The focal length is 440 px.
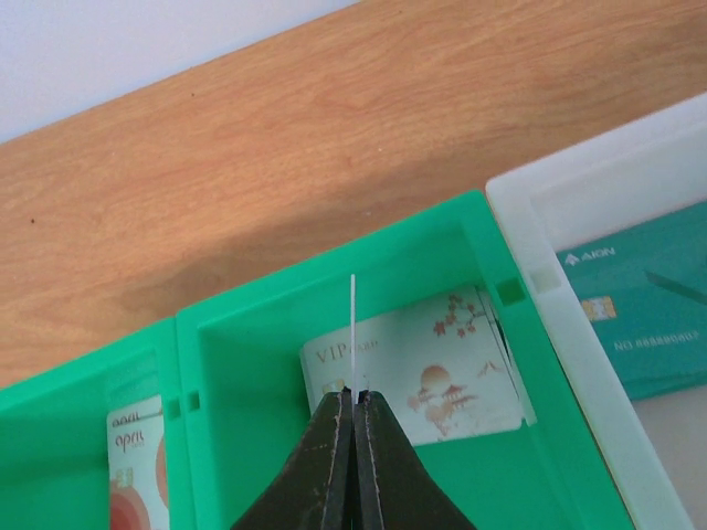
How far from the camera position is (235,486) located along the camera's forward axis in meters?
0.145

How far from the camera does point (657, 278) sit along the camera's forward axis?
0.163 m

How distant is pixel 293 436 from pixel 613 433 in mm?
127

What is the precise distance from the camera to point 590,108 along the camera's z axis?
0.687 feet

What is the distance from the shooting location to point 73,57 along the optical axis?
12.83 inches

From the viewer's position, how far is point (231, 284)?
0.848 ft

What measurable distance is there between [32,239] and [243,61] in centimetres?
22.1

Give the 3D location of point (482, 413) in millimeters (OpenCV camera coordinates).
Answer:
(53, 61, 173)

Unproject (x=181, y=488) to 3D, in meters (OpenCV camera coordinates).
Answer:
(-0.055, 0.075, 0.141)

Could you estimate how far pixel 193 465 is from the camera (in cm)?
14.2

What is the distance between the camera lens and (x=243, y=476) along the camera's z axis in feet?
0.492

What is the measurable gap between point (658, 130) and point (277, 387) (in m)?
0.166

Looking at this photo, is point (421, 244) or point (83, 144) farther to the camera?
point (83, 144)

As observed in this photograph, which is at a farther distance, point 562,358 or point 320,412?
point 562,358

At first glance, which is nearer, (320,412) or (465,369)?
(320,412)

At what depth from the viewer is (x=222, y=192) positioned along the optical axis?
283mm

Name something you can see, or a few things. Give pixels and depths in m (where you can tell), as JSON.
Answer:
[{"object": "thin card", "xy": [354, 345]}, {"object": "green tray", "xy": [330, 263], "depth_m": 0.147}]

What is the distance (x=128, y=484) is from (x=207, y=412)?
0.390 feet
